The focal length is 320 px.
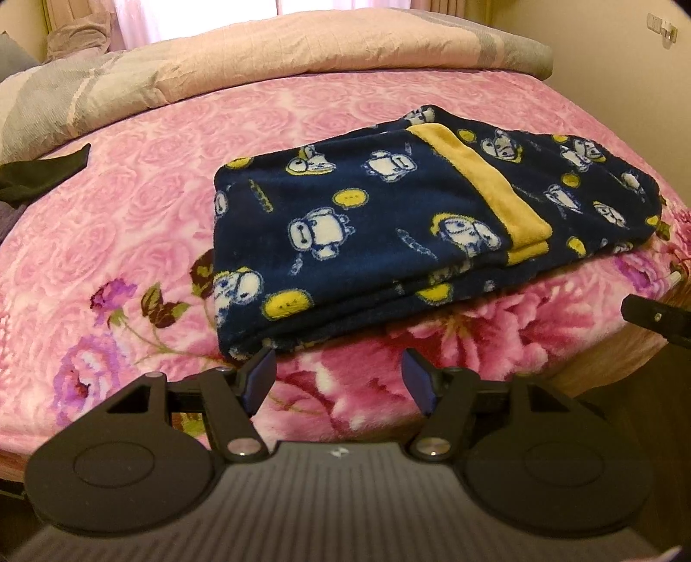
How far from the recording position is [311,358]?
231 mm

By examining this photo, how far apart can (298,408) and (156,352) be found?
0.428 ft

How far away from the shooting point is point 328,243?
259 mm

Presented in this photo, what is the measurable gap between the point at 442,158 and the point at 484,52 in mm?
709

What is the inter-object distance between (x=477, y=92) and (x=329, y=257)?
649 mm

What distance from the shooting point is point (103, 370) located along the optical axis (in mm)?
220

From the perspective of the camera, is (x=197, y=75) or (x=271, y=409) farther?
(x=197, y=75)

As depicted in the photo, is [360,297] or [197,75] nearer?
[360,297]

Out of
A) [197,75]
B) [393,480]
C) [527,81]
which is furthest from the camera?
[527,81]

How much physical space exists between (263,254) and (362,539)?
0.759 feet

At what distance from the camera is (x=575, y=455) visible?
4.7 centimetres

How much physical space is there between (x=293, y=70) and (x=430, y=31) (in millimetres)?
403

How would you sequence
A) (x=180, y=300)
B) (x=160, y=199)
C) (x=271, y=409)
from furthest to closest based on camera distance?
(x=160, y=199), (x=180, y=300), (x=271, y=409)

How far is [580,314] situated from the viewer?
0.248 metres

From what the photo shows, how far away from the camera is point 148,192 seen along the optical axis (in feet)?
1.273

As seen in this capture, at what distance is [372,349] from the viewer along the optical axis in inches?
9.31

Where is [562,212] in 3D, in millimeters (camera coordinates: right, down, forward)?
(254, -75, 300)

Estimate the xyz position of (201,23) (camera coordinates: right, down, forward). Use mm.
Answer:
(-762, -1393, 1242)

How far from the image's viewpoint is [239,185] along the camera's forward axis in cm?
29.9

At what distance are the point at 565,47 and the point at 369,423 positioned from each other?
2.074 metres

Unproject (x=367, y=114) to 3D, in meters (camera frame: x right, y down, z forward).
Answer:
(0.047, -0.283, 0.511)

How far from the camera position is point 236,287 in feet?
0.759
